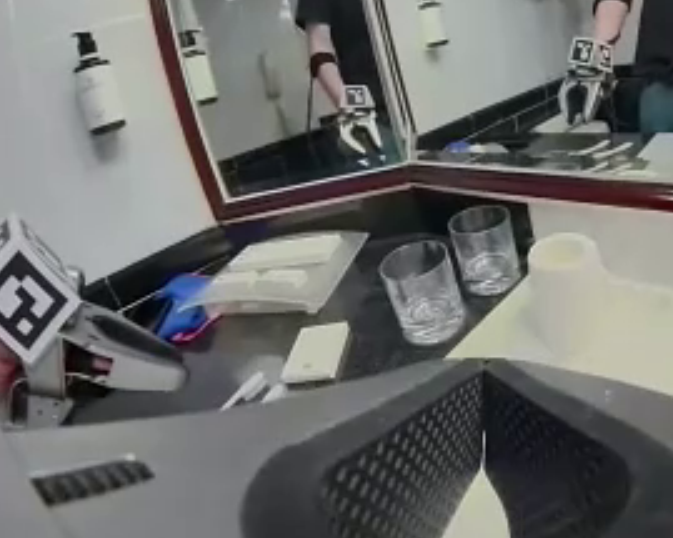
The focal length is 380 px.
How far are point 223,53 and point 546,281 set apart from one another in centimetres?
179.1

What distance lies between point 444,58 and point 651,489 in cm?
109.3

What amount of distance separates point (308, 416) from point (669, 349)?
0.35 metres

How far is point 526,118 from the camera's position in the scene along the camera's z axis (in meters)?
1.17

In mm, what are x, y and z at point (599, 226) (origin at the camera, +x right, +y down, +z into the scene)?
(280, -35, 342)

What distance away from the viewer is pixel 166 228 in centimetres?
74.2

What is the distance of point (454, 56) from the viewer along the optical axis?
93.3 cm

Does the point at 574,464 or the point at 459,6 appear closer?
the point at 574,464

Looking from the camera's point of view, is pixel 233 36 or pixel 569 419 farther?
pixel 233 36

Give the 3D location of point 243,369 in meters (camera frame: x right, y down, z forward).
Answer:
(-0.119, 0.127, 0.520)

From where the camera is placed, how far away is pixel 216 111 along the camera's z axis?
1704 mm

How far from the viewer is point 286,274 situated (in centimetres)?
59.2

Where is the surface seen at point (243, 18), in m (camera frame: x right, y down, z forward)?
(-0.512, -1.106, 1.599)

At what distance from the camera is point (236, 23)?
1595 mm

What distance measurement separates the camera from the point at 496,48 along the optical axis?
1003mm

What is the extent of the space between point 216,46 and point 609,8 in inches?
63.76

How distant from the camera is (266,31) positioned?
1.66 m

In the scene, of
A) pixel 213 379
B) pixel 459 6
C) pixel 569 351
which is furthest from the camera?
pixel 459 6

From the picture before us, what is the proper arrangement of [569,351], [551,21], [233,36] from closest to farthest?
[569,351]
[551,21]
[233,36]

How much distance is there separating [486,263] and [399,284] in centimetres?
12.3

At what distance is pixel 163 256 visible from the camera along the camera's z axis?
75.2 centimetres

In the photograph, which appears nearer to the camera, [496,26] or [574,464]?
[574,464]

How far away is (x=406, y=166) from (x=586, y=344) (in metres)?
0.40
